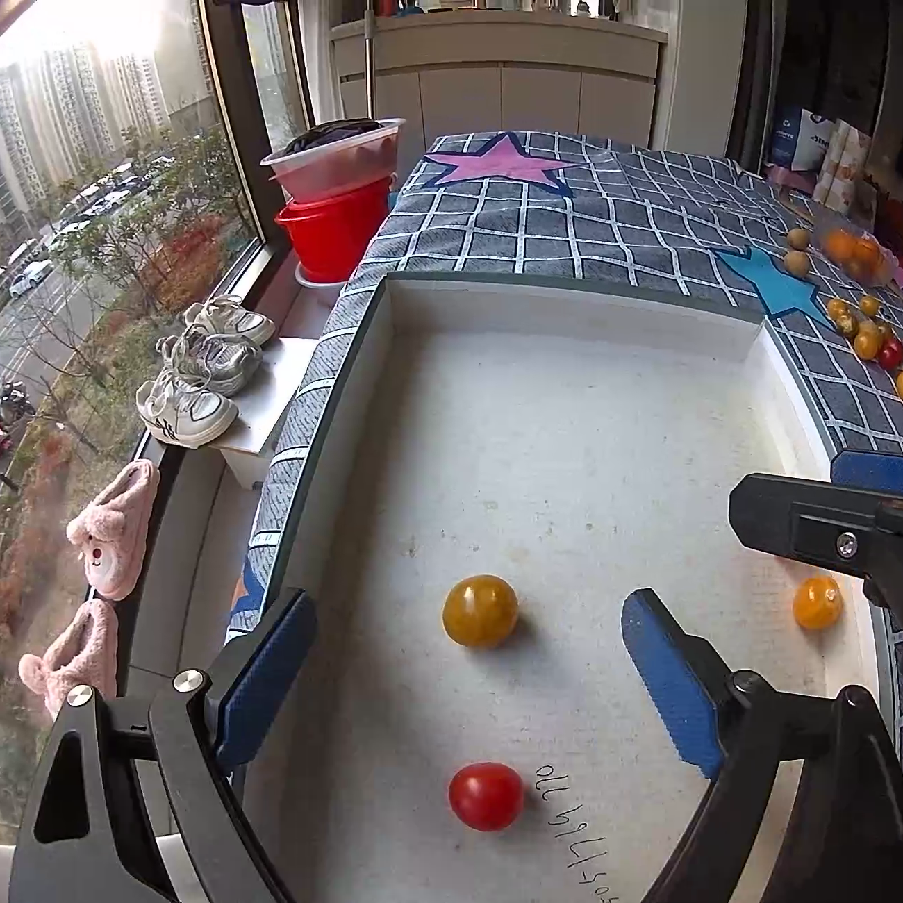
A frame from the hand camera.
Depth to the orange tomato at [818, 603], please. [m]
0.115m

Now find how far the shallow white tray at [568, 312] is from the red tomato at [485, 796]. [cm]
20.8cm

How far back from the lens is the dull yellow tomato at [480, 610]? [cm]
12.1cm

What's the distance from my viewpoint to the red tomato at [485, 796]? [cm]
9.0cm

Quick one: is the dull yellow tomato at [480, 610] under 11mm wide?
No

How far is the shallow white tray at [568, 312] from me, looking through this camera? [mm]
204mm

